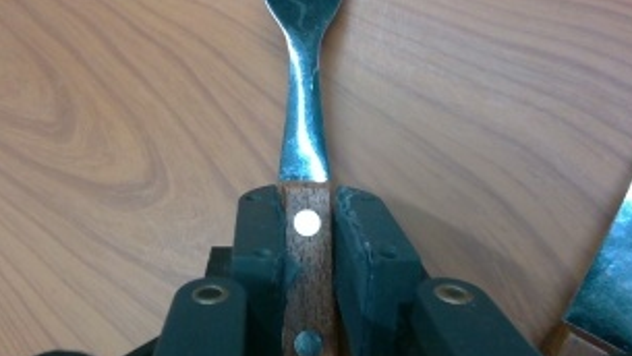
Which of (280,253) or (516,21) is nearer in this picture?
(280,253)

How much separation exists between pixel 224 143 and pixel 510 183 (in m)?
0.075

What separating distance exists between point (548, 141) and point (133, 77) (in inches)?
4.85

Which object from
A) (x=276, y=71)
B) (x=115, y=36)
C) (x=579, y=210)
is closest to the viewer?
(x=579, y=210)

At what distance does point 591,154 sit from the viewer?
10.5 centimetres

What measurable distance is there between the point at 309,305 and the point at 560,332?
0.051 meters

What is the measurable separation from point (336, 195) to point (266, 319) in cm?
3.3

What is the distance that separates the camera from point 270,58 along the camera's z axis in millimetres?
134

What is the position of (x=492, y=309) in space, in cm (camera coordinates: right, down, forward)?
(2.5, 1.9, 6.6)

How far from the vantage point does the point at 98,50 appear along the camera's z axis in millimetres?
156

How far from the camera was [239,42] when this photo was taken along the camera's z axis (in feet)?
0.458

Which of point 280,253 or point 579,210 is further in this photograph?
point 579,210

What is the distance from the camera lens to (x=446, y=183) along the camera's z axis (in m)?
0.111

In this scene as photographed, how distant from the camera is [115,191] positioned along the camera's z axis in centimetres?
13.7

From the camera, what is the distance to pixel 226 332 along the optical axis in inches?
2.28

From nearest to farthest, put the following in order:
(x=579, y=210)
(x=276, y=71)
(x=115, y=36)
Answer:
(x=579, y=210), (x=276, y=71), (x=115, y=36)

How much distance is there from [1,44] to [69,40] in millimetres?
38

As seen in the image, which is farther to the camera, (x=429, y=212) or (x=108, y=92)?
(x=108, y=92)

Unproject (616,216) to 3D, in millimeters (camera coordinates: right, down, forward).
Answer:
(60, 8, 97)

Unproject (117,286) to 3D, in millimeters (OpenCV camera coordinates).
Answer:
(-59, 32, 127)

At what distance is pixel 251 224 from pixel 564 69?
0.083 meters

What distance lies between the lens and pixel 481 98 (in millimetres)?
115

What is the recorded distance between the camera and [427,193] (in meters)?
0.111
